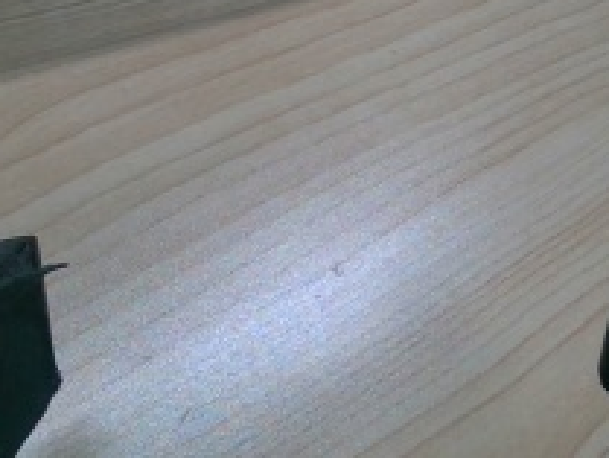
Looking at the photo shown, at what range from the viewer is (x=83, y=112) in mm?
159

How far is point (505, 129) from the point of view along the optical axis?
191 mm

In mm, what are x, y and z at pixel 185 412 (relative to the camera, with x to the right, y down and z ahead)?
(-24, 37, 122)

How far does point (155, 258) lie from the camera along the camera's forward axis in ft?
0.461

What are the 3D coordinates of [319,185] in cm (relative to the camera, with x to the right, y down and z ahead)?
(0.4, -1.1, 16.3)

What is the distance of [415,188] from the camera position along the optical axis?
17.0cm

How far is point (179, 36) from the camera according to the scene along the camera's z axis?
0.599 ft

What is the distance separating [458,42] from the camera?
210 millimetres

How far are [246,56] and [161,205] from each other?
5.8 cm

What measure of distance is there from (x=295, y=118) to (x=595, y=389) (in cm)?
10.2

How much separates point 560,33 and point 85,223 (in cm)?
17.5

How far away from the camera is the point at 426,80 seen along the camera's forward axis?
0.642 ft

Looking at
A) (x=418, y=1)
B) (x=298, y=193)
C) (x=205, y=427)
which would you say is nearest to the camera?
(x=205, y=427)

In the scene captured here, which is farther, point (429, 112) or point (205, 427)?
point (429, 112)

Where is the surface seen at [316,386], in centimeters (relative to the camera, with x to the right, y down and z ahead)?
(0.2, 3.3, 13.2)

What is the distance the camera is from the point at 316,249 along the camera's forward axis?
15.1cm

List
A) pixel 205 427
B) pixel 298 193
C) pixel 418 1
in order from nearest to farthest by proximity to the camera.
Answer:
1. pixel 205 427
2. pixel 298 193
3. pixel 418 1

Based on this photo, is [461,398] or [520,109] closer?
[461,398]

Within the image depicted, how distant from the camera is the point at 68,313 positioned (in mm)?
129

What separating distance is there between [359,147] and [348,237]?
0.099 feet

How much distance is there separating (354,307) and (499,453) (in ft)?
0.145

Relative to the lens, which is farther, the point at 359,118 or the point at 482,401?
the point at 359,118

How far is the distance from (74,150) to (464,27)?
0.440 ft
